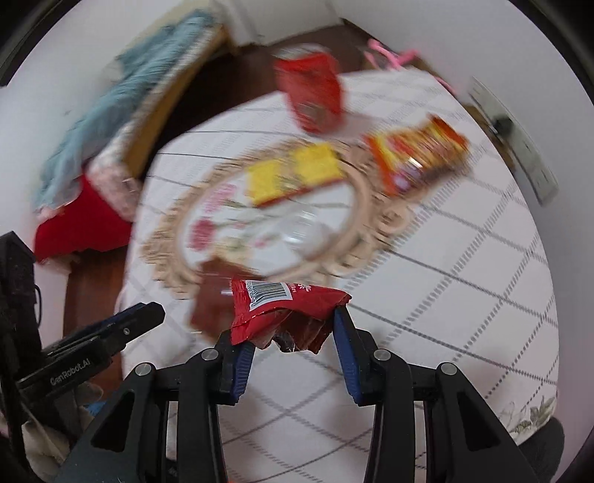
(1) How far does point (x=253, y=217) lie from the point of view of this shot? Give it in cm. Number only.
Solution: 25.2
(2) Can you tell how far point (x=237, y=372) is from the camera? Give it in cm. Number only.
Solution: 7.1
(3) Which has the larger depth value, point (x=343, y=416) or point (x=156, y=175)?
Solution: point (x=156, y=175)
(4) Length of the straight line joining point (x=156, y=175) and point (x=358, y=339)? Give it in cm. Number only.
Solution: 44.8
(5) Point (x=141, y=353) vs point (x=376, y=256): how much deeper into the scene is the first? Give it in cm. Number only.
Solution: 4.6
